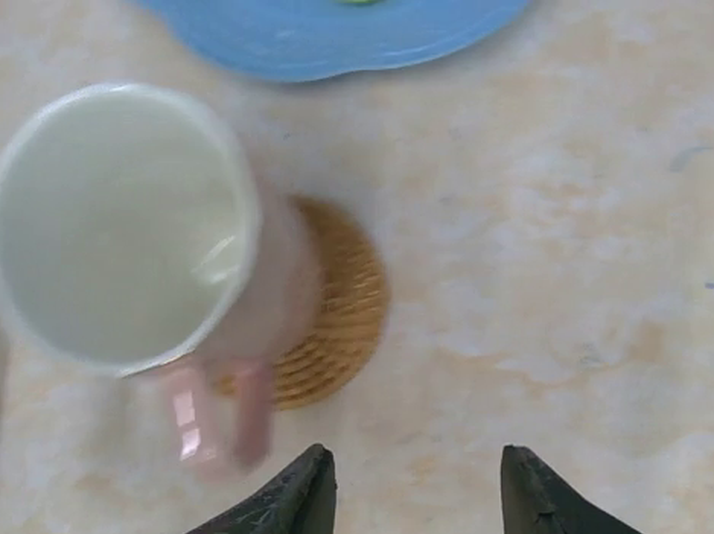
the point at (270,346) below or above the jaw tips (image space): above
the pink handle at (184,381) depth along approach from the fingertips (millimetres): 40
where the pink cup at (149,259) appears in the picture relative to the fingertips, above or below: above
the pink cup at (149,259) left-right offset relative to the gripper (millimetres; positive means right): -107
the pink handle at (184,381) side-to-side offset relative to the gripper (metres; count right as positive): -0.070
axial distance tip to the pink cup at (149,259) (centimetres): 11.3
